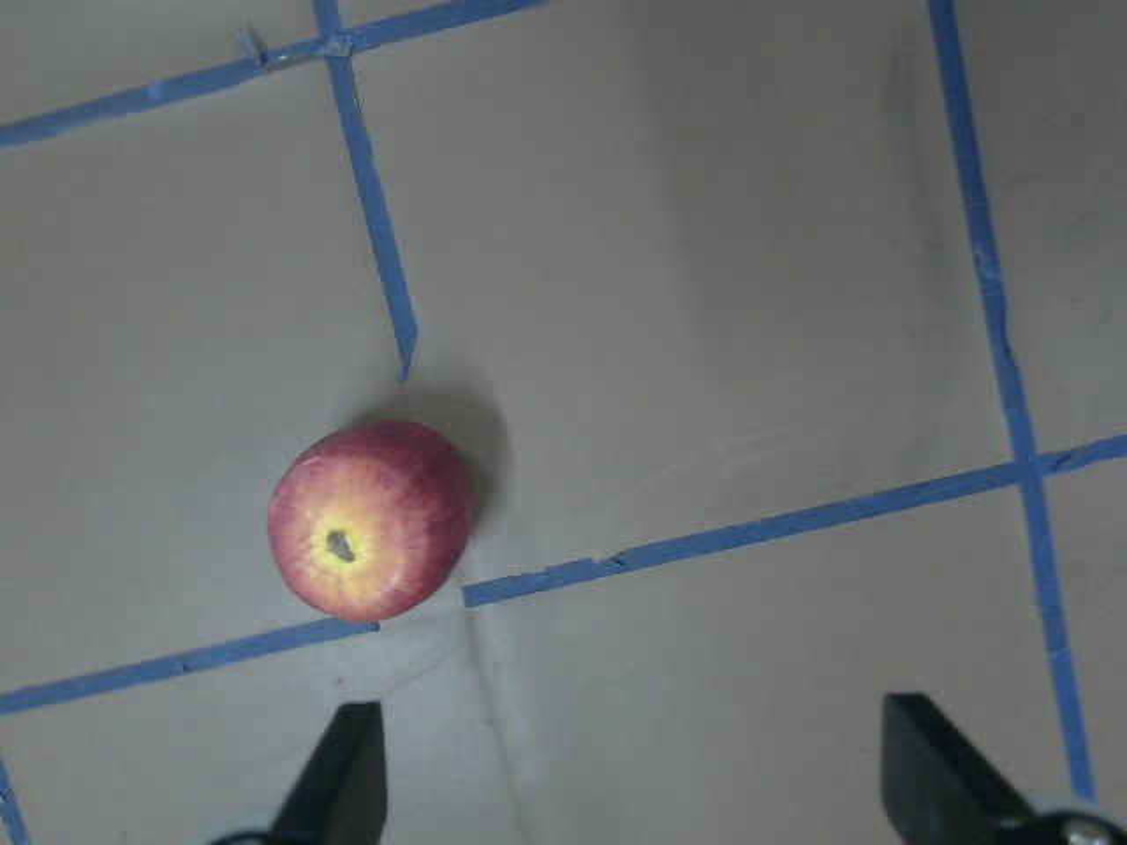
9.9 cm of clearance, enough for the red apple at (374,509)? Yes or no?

Yes.

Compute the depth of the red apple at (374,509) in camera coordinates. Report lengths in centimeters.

I'd say 29.1 cm.

